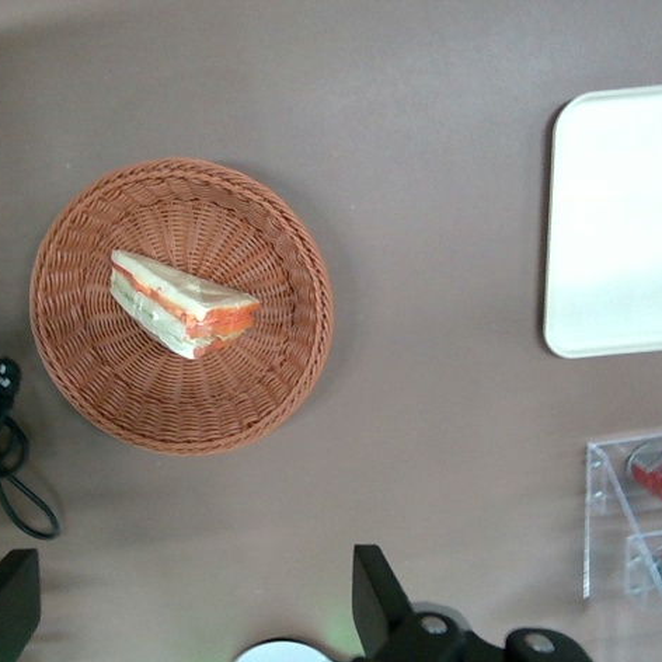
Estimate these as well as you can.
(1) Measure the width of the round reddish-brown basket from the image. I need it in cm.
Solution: 28.8 cm
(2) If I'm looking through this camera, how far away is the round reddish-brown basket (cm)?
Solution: 55.6 cm
